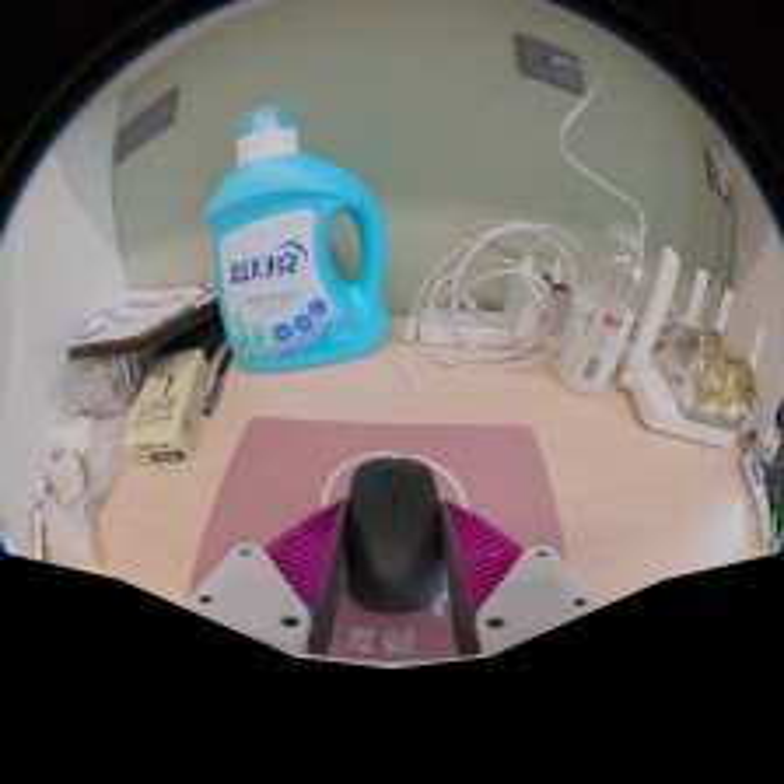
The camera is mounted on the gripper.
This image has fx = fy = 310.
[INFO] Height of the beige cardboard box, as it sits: 3.2cm
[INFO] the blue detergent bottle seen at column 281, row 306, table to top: 23.2cm
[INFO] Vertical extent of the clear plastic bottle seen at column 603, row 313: 17.6cm
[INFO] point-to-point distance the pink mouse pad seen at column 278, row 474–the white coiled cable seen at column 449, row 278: 29.6cm
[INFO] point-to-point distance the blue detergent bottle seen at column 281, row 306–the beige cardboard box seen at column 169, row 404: 14.7cm
